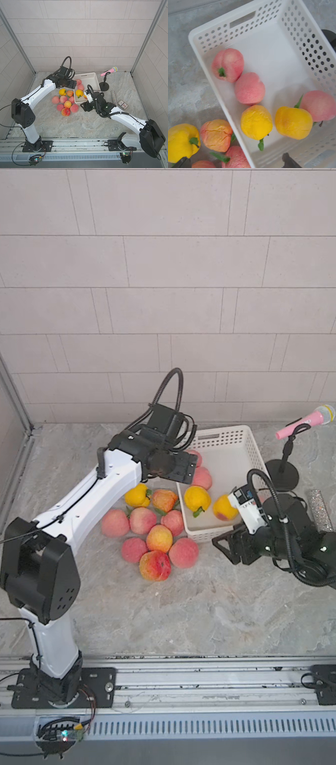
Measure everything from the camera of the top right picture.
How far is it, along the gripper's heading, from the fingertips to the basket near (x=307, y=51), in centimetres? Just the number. 23.1
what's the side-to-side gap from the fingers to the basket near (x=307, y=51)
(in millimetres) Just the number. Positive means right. 171
